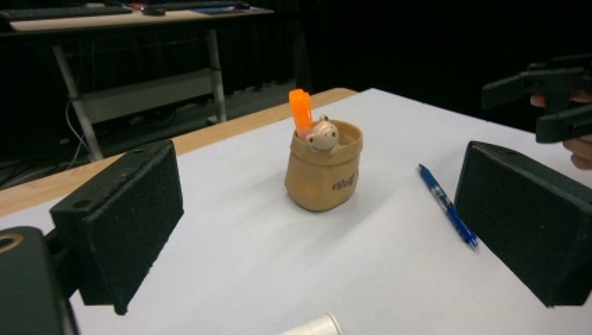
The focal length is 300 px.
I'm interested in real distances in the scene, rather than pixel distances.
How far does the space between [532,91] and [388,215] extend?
7.40 inches

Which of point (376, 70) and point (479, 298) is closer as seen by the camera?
point (479, 298)

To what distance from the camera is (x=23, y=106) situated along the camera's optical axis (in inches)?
52.79

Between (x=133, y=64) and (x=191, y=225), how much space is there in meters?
1.92

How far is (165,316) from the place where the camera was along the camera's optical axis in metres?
0.23

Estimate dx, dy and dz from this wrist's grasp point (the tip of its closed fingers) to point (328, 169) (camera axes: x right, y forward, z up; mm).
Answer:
(23, 197, 0)

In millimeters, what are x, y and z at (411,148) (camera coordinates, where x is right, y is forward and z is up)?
(177, 465, 30)

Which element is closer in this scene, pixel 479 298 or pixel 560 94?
pixel 479 298

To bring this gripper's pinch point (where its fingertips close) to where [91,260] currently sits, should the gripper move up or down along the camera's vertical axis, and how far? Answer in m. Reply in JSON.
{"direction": "down", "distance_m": 0.017}

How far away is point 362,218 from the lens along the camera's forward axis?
1.080 ft

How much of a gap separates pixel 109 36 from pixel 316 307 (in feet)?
3.60

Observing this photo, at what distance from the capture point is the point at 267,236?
305 millimetres

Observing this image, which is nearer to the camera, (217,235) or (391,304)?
(391,304)

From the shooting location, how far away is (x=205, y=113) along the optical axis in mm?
2232

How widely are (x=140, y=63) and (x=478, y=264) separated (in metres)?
2.11

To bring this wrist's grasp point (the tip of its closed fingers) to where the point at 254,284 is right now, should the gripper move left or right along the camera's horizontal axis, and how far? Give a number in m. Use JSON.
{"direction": "left", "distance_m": 0.045}

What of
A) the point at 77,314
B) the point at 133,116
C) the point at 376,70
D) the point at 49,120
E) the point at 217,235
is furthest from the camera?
the point at 133,116

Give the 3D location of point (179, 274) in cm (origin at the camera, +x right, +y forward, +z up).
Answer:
(-10.2, 26.5, -9.3)

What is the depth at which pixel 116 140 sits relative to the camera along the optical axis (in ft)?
6.10

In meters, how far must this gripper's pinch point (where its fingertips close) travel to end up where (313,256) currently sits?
0.19

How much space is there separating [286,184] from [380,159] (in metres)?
0.16

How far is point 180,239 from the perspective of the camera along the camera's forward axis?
0.30m

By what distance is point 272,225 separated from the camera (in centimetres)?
32.0

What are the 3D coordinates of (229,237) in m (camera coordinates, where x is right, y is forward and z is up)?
(-0.066, 0.304, -0.070)

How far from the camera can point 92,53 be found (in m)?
1.64

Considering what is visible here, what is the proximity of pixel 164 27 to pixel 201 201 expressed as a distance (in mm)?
977

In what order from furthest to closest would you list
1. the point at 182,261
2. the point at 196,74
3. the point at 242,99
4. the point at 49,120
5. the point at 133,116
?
1. the point at 242,99
2. the point at 133,116
3. the point at 196,74
4. the point at 49,120
5. the point at 182,261
